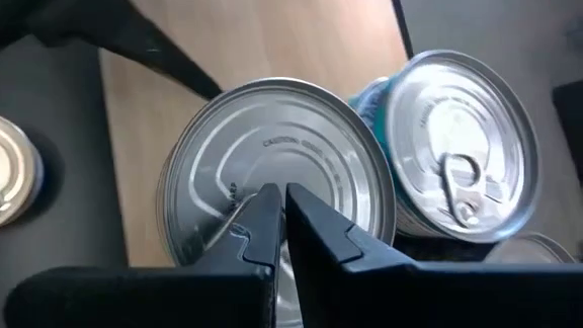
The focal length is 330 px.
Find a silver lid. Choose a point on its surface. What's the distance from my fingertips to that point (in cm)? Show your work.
Where the fingertips would meet: at (291, 202), depth ≈ 10.9 cm
Silver lid: at (455, 114), depth ≈ 14.7 cm
Ahead = object depth − fingertip depth = 14.7 − 10.9 = 3.8 cm
Right of the fingertips ≈ 7.8 cm
Down from the fingertips ≈ -3.3 cm
Straight-line distance = √(ahead² + right² + down²) = √(3.8² + 7.8² + (-3.3)²) = 9.3 cm
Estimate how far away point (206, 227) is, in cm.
10.8
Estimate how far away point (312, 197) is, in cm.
9.2
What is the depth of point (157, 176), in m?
0.153
